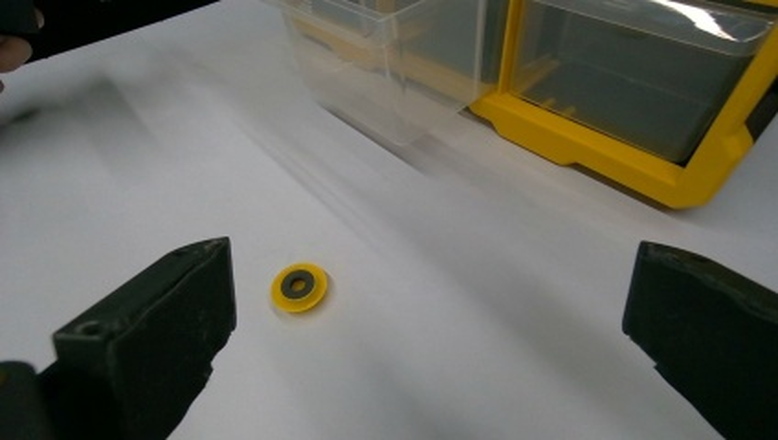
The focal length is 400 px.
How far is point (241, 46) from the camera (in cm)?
41.3
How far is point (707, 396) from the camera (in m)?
0.07
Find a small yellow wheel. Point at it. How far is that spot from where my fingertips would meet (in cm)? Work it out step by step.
Where the fingertips would meet: pixel (419, 243), depth ≈ 11.2 cm
Small yellow wheel: pixel (298, 288), depth ≈ 21.0 cm
Forward = object depth − fingertip depth = 21.0 − 11.2 = 9.8 cm
Right of the fingertips ≈ -5.6 cm
Down from the fingertips ≈ 3.0 cm
Straight-line distance = √(forward² + right² + down²) = √(9.8² + (-5.6)² + 3.0²) = 11.7 cm
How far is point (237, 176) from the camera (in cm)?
27.8
